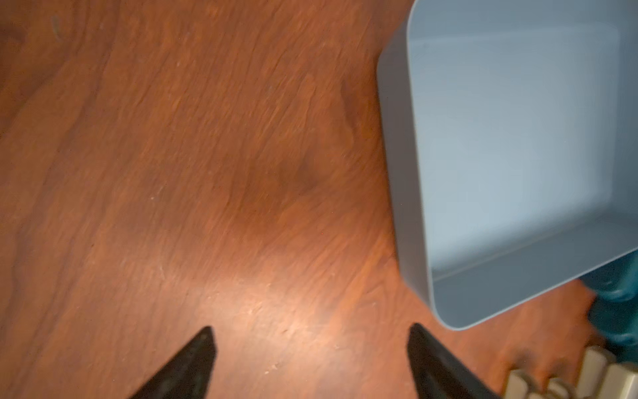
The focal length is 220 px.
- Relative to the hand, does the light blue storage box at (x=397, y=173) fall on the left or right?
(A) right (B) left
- A
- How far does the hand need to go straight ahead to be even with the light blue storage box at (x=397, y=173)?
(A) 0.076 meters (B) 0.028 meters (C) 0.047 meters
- A
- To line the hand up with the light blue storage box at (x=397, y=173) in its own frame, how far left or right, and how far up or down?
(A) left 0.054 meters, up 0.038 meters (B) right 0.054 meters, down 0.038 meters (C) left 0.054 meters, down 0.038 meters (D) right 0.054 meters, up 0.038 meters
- D
